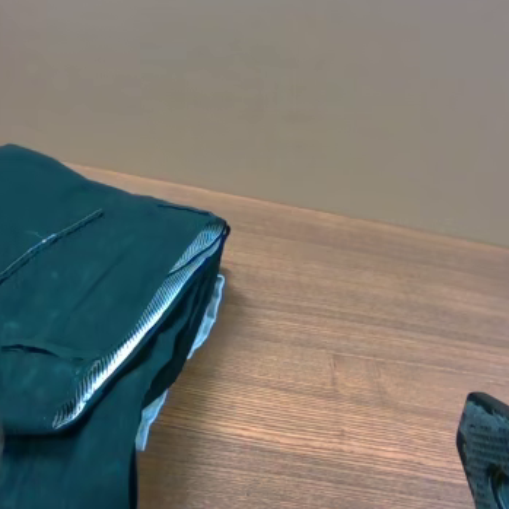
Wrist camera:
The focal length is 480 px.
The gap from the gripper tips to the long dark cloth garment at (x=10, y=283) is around 9.0 in.
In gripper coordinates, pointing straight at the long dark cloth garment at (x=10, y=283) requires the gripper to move down.
